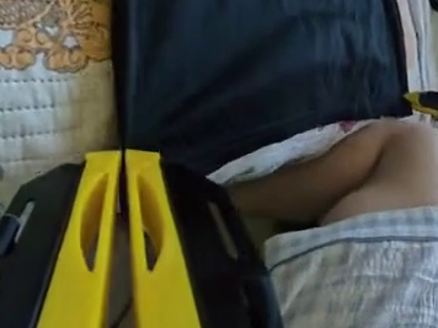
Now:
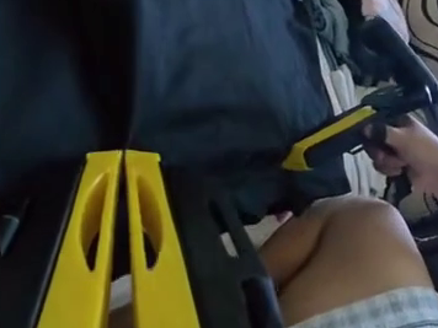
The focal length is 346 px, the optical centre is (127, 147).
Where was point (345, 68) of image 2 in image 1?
out of view
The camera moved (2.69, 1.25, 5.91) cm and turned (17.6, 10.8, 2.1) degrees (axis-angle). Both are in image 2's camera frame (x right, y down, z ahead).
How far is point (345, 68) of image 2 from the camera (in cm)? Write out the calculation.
Same point in image 1: out of view, so can't triangulate
Estimated depth ≈ 72.6 cm
